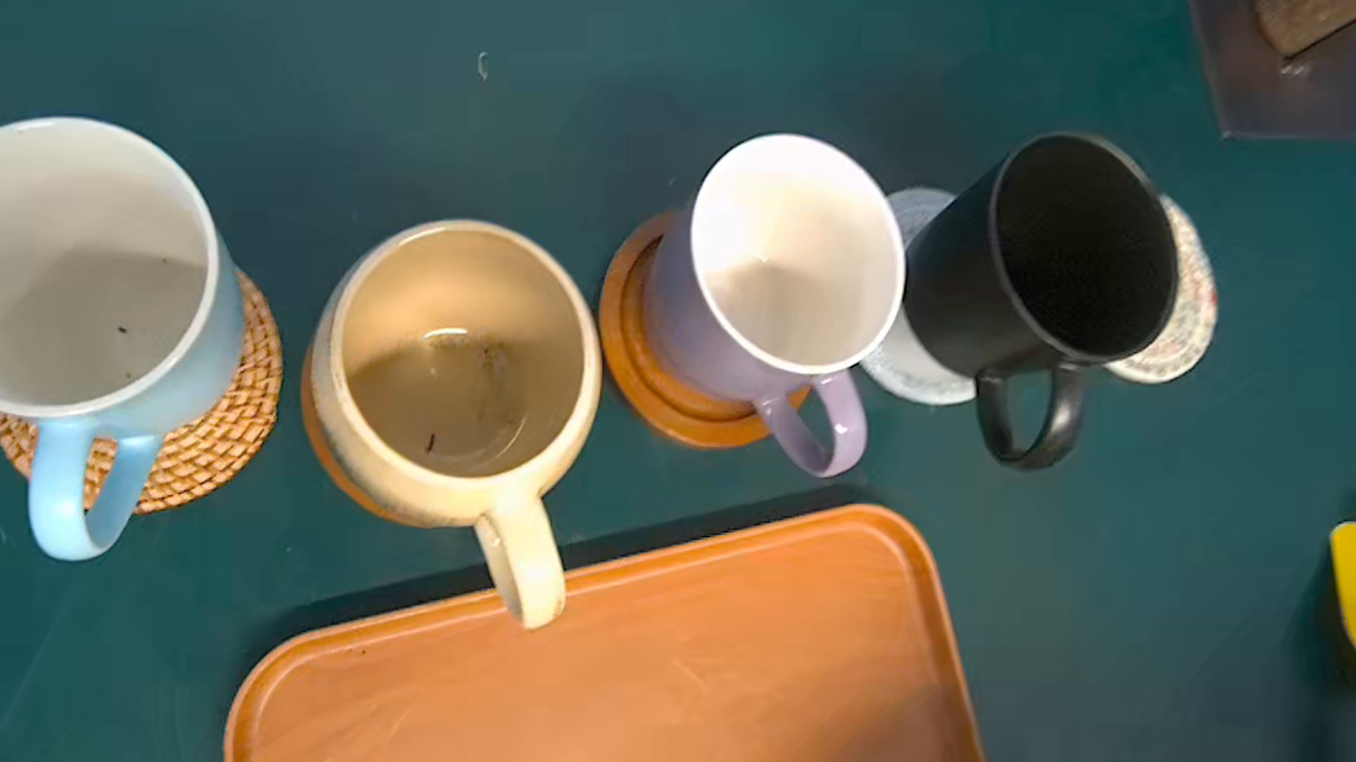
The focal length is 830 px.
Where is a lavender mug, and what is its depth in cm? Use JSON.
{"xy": [819, 245], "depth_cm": 34.2}
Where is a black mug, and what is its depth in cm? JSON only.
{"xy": [1034, 235], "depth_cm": 37.8}
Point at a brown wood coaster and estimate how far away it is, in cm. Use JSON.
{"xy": [210, 446], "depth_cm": 32.6}
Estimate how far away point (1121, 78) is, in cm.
47.8
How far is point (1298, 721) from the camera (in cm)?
41.8
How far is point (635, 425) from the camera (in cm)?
37.1
